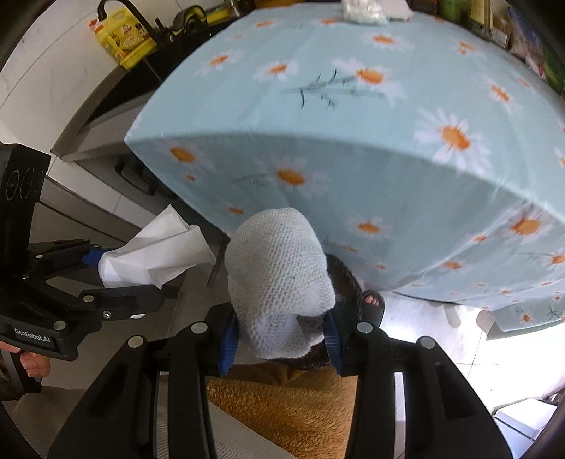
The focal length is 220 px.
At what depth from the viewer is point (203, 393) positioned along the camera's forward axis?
5.0cm

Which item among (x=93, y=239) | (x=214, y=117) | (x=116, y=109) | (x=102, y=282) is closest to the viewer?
(x=102, y=282)

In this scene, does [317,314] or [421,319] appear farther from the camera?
[421,319]

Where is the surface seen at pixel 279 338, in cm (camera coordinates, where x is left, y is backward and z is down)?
(0.0, -8.6, 4.5)

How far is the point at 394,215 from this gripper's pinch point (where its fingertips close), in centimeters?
11.1

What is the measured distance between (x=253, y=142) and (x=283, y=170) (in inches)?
1.37

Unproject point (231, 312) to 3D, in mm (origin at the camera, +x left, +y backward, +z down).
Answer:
(22, -91, 35)

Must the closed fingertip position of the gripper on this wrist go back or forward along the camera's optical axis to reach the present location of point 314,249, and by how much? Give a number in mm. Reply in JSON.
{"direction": "back", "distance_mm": 29}

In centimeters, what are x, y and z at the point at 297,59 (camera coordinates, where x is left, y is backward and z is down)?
(-1.5, -14.4, -15.4)

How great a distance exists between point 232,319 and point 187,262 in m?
0.050

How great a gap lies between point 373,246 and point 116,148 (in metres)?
0.352

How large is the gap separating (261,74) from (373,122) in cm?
10.7

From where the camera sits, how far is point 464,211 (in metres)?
0.111

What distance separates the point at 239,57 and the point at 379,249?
280 mm

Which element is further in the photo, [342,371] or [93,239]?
[93,239]

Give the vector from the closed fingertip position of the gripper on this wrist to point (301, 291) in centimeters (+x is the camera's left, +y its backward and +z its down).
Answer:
(-0.7, 4.5, -1.4)

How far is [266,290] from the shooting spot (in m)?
0.081

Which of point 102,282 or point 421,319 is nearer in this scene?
point 102,282

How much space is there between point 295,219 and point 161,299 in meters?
0.094

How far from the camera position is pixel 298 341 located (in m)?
0.093

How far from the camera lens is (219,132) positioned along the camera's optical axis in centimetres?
13.5

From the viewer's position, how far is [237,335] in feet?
0.291

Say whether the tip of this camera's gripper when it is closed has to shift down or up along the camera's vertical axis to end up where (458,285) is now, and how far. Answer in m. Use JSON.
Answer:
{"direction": "down", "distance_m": 0.048}

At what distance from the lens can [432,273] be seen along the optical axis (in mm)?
256

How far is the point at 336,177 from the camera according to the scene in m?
0.145

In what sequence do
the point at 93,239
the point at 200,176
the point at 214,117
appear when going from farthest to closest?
the point at 93,239, the point at 200,176, the point at 214,117

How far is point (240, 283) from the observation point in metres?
0.095
